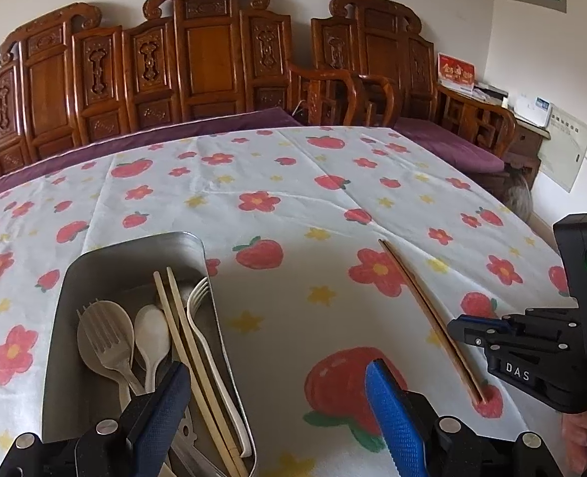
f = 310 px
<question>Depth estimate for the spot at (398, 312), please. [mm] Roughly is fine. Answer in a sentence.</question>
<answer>It's 260 millimeters away.</answer>
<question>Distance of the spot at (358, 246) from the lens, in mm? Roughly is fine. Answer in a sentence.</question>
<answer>The depth is 333 millimeters.</answer>
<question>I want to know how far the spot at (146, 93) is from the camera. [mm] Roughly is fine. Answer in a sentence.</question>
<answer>The spot at (146, 93) sits about 1036 millimeters away.</answer>
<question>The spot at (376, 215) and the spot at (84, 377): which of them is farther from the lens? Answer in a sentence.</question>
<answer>I'd go with the spot at (376, 215).</answer>
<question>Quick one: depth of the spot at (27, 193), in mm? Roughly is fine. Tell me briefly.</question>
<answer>Depth: 443 millimeters.</answer>
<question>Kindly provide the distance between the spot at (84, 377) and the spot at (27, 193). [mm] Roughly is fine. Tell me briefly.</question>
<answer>Looks like 506 millimeters.</answer>
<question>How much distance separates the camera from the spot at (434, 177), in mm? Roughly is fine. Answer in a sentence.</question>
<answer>It's 522 millimeters away.</answer>
